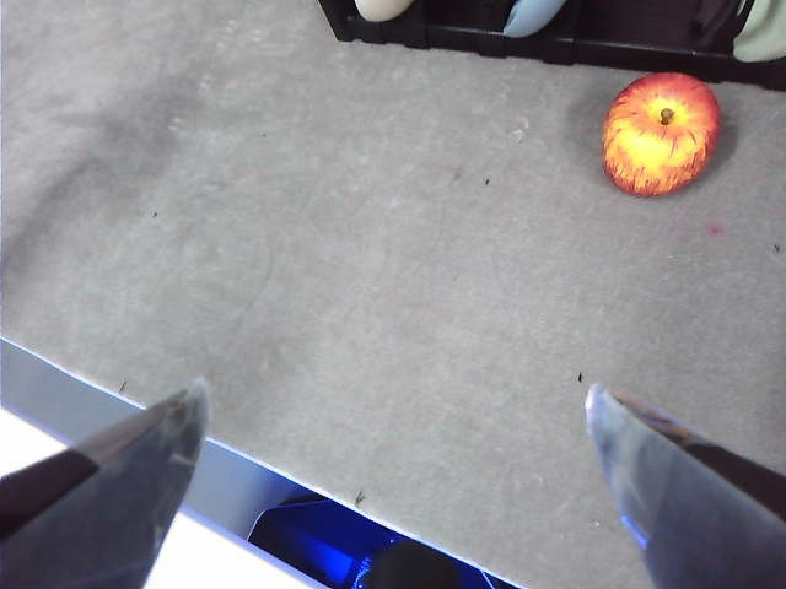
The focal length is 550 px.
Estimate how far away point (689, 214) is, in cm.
37.6
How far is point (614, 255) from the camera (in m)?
0.38
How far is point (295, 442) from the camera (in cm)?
38.8
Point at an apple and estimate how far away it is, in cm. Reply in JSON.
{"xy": [661, 125], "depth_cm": 33.7}
